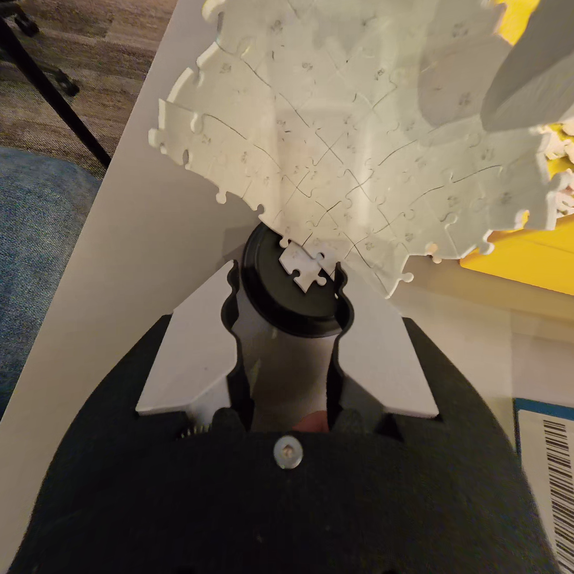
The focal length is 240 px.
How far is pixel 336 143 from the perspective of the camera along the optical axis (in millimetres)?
122

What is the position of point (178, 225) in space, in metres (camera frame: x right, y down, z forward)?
(-0.072, -0.041, 0.160)

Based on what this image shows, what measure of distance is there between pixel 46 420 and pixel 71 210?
13.9cm

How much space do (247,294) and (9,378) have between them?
163 millimetres

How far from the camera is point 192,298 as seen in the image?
0.100 m

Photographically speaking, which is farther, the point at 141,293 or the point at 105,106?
the point at 105,106

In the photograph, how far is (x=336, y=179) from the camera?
138mm

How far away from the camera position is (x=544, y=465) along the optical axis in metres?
0.126

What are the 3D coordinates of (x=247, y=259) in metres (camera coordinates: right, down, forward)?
(-0.025, -0.017, 0.150)

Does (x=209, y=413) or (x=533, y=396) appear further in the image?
(x=533, y=396)

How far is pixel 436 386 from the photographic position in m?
0.067

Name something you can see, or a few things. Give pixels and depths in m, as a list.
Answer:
- barcoded box [552,465]: 0.122 m
- black round stand [279,307]: 0.142 m

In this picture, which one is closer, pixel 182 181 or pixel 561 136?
pixel 182 181

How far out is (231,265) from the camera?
122 millimetres

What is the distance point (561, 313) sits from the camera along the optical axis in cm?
16.7

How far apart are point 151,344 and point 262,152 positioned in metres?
0.101

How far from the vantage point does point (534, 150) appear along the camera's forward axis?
3.11 inches

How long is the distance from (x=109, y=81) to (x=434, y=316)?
1.528m
